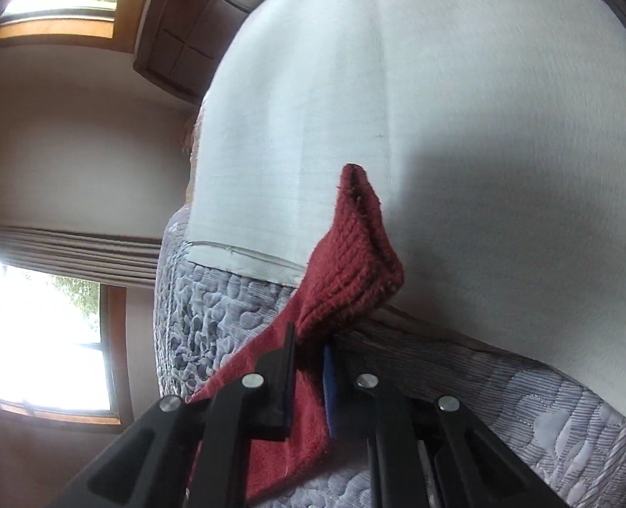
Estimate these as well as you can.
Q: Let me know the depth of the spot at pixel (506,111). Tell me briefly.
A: The range from the camera to the spot at pixel (506,111) is 0.070 metres.
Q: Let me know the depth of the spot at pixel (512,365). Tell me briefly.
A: The range from the camera to the spot at pixel (512,365) is 0.097 metres.
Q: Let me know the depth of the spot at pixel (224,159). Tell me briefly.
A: The range from the camera to the spot at pixel (224,159) is 0.262 metres.
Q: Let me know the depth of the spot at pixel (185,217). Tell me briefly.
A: The range from the camera to the spot at pixel (185,217) is 0.387 metres.
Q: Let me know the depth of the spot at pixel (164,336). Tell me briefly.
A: The range from the camera to the spot at pixel (164,336) is 0.337 metres.
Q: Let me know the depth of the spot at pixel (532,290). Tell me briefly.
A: The range from the camera to the spot at pixel (532,290) is 0.078 metres.
